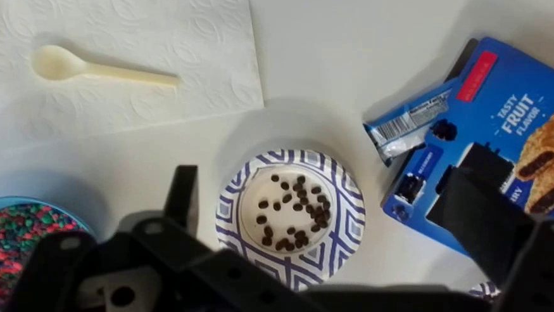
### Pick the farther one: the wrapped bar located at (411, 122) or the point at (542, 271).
The wrapped bar located at (411, 122).

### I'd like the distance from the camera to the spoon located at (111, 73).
18.1 inches.

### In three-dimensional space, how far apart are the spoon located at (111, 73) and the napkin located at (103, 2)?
2.8 inches.

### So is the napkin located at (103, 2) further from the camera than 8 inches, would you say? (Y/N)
Y.

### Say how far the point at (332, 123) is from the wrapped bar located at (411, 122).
3.0 inches.

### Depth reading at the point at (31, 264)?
3.8 inches.

